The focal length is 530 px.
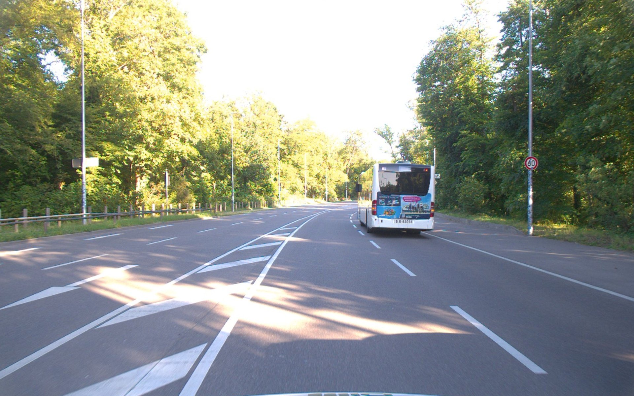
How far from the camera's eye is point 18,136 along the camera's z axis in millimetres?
24500

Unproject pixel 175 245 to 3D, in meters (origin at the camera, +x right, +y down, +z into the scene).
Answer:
(-4.83, 1.59, 17.56)

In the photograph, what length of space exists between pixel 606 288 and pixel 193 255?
10.0m

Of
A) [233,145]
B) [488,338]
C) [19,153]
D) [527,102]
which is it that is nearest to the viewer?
[488,338]

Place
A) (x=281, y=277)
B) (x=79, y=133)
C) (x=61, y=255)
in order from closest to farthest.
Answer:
(x=281, y=277) < (x=61, y=255) < (x=79, y=133)

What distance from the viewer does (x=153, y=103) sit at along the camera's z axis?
3917cm

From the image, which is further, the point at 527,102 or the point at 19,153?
the point at 527,102

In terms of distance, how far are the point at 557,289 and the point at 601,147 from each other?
15.8m

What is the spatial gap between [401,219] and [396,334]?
14.6 metres

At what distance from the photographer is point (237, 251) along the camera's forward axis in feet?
51.6

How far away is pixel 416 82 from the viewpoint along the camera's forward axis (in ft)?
165

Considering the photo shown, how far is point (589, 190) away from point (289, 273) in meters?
14.0

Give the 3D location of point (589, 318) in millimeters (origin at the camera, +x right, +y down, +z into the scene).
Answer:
(3660, 1612, 7290)

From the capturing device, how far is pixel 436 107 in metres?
47.5

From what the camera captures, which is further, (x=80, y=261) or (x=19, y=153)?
(x=19, y=153)

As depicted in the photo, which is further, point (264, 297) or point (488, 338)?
point (264, 297)

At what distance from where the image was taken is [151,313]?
718 cm

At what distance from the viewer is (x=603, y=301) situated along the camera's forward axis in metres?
8.55

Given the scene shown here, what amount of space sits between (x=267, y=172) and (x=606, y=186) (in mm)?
61604

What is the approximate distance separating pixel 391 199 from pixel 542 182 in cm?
1198

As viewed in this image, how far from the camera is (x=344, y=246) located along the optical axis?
58.0ft

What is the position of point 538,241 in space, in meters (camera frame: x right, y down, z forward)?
(8.69, 1.78, 21.46)

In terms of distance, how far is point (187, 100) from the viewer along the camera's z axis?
137ft
